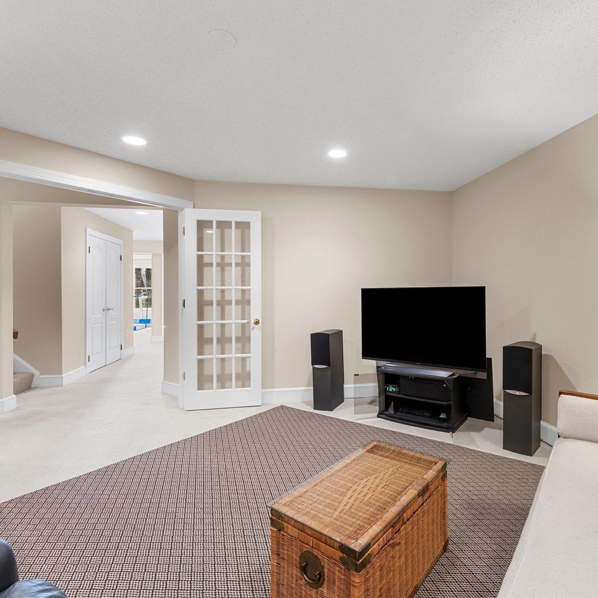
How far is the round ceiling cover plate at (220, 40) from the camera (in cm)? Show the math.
Opposite edges: (207, 38), (237, 40)
Actual size ≈ 13.9 cm
Apparent size = √((237 - 207)² + (40 - 38)²) = 30 px
Focal length ≈ 350 px
Depth = focal length × actual size / apparent size = 350 × 13.9 / 30 = 162.2 cm
